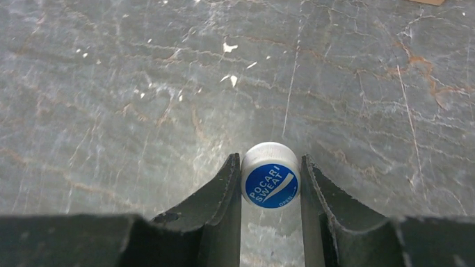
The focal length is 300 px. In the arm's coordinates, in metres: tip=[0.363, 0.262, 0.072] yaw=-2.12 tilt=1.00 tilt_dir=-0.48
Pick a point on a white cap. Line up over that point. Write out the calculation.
White cap: at (270, 175)
Spot straight below the gripper: (273, 159)
Error right in the image ≈ 0.001 m
Error up in the image ≈ -0.007 m
Image right, in the arm's axes = (cos(yaw), sin(yaw)) = (cos(-2.12), sin(-2.12)) = (-0.522, -0.853)
Image up, in the arm's axes = (-sin(yaw), cos(yaw)) = (0.853, -0.522)
Move = error right * image right + error up * image up = 0.001 * (-0.522, -0.853) + (-0.007) * (0.853, -0.522) = (-0.006, 0.003) m
New position = tip + move = (0.363, 0.262) + (-0.006, 0.003) = (0.357, 0.265) m
Length of the move = sqrt((-0.006)^2 + 0.003^2) = 0.007 m
Already lined up (within 0.02 m)? 0.007 < 0.02, so yes
